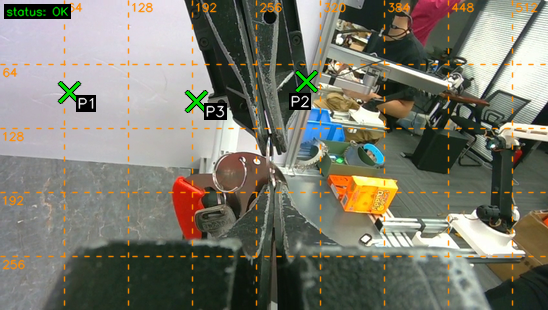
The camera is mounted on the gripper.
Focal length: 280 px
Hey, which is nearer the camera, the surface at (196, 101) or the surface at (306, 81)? surface at (306, 81)
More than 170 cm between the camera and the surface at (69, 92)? no
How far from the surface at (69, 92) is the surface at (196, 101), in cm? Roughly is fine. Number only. 32
